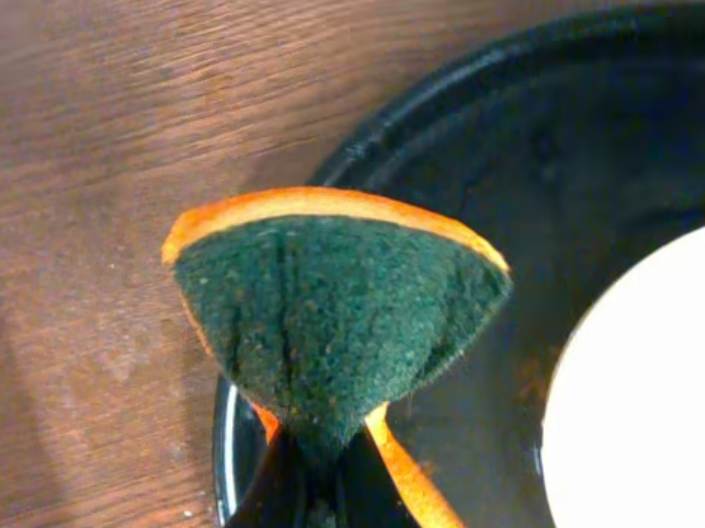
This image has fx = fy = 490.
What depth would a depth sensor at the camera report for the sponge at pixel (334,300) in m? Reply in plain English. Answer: The camera is 0.077 m from the sponge at pixel (334,300).
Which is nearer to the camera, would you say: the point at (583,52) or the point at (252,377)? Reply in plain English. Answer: The point at (252,377) is closest.
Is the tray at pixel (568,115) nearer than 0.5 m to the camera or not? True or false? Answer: True.
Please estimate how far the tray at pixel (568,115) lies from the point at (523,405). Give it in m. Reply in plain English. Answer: Roughly 0.129 m in a straight line.
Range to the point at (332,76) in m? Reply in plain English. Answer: Maybe 0.216 m.
